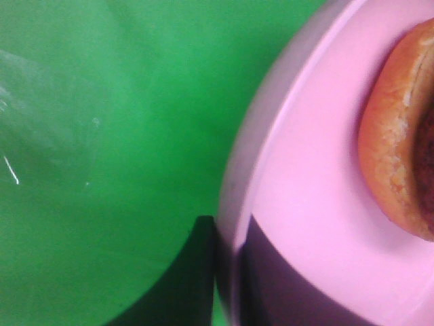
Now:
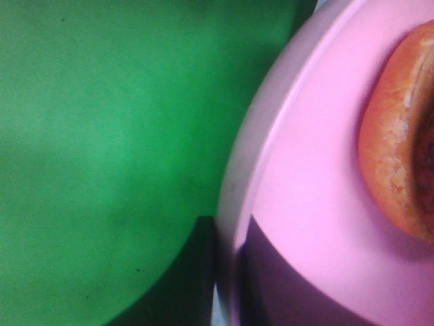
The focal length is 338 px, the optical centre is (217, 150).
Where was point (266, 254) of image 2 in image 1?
on the gripper
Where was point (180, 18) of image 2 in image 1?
out of view
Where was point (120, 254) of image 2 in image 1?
hidden
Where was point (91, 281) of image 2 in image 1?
hidden
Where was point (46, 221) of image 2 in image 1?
hidden
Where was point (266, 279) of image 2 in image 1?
on the gripper
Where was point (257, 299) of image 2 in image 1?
on the gripper
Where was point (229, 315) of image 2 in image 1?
on the gripper
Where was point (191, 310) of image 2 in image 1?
on the gripper
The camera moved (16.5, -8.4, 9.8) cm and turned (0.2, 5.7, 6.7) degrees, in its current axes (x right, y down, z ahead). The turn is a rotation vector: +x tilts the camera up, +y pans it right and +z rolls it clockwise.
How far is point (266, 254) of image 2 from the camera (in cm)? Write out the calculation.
Same point in image 1: it moves with the camera, so can't triangulate
Depth by eye ~ 9.1 cm
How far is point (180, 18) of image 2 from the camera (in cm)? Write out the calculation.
Same point in image 1: out of view, so can't triangulate
Depth by eye ~ 19.2 cm
